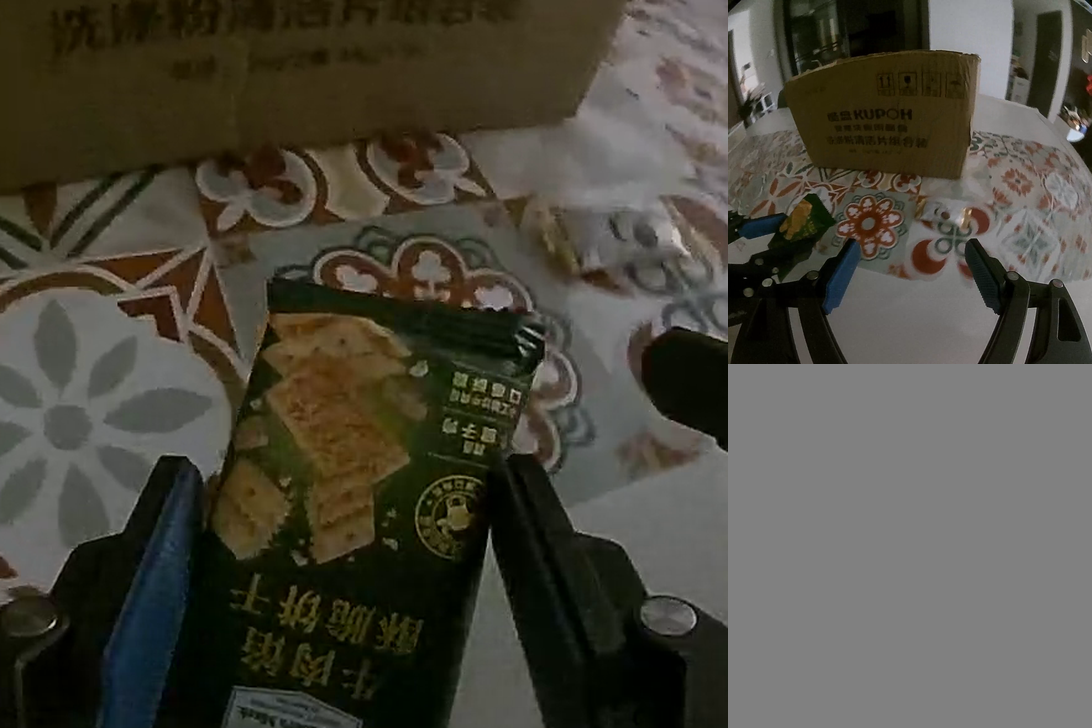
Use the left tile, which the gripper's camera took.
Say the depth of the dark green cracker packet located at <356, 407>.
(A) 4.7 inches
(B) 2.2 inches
(A) 4.7 inches
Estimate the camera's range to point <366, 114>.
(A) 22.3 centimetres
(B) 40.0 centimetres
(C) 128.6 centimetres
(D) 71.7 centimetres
(A) 22.3 centimetres
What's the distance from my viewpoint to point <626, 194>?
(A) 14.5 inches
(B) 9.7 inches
(B) 9.7 inches
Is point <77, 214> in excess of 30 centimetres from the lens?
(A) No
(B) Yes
(A) No
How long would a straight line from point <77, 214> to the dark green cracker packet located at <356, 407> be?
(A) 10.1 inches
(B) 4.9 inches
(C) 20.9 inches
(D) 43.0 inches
(B) 4.9 inches
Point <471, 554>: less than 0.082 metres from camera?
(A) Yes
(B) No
(B) No
